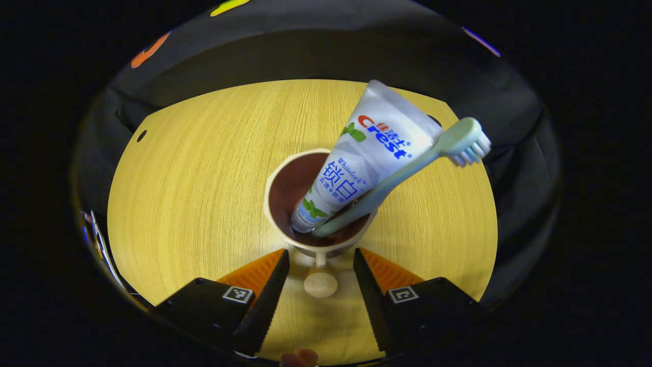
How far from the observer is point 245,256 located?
0.623 ft

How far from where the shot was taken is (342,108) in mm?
280

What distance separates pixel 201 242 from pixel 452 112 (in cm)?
61.5

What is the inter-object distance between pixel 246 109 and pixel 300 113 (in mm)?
122

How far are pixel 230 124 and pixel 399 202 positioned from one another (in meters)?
0.344

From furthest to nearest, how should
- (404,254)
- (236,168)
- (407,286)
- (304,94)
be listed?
(304,94) → (236,168) → (404,254) → (407,286)

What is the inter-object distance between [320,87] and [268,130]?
0.168 meters

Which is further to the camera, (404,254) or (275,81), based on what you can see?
(275,81)

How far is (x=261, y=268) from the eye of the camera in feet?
0.319

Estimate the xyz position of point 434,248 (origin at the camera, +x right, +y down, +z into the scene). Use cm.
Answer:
(17.3, 10.9, 19.6)

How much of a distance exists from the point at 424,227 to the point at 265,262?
8.74 inches

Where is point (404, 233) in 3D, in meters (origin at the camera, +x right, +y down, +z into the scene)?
(0.115, 0.074, 0.205)

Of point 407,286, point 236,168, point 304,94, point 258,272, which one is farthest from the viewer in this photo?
point 304,94

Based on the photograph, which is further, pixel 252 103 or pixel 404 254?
pixel 252 103

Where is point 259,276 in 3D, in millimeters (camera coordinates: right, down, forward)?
(-43, 67, 87)

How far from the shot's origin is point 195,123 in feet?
0.866

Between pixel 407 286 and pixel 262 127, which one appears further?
pixel 262 127

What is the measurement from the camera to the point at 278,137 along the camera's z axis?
0.257 metres

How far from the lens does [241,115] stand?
0.888 feet

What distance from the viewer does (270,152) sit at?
0.813ft

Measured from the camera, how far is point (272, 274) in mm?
93

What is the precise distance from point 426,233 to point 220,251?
311mm

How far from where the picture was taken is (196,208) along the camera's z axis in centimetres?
21.0
